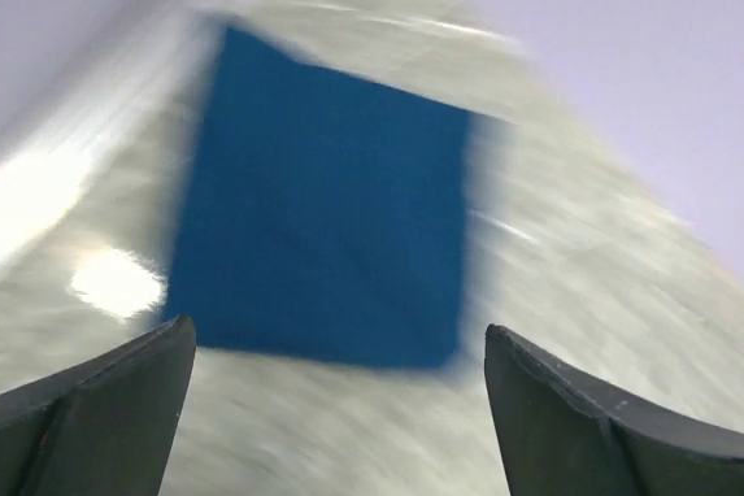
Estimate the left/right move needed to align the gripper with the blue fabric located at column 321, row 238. 0.024 meters to the left
